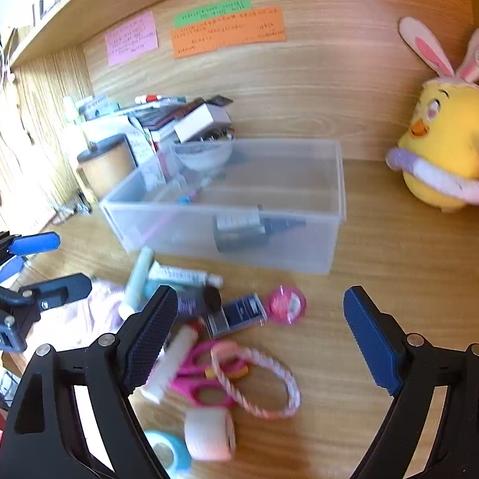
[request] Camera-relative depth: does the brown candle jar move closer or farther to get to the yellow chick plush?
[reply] closer
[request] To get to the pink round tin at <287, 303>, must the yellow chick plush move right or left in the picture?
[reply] left
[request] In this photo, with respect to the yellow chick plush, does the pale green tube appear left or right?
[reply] left
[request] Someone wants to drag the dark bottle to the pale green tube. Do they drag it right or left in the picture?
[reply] left
